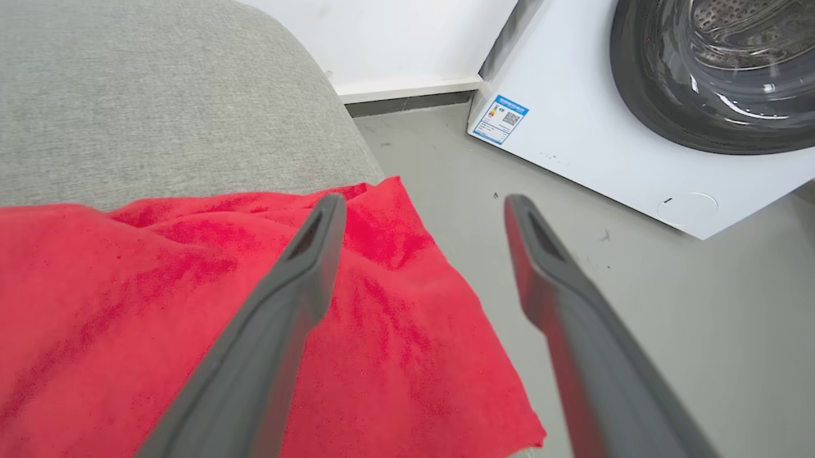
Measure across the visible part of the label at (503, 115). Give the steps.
Actual size: about 8.5 cm
Endpoints: (487, 139), (513, 102)
Apparent size = sqrt((513 - 487)^2 + (139 - 102)^2) = 45 px
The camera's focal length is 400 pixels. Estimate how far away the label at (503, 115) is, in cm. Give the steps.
Depth = focal length * actual size / apparent size = 400 * 8.5 / 45 = 75.6 cm
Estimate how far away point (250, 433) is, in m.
0.06
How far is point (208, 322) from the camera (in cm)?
13.6
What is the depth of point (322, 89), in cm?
31.5
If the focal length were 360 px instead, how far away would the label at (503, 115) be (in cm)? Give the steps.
Depth = focal length * actual size / apparent size = 360 * 8.5 / 45 = 68.0 cm
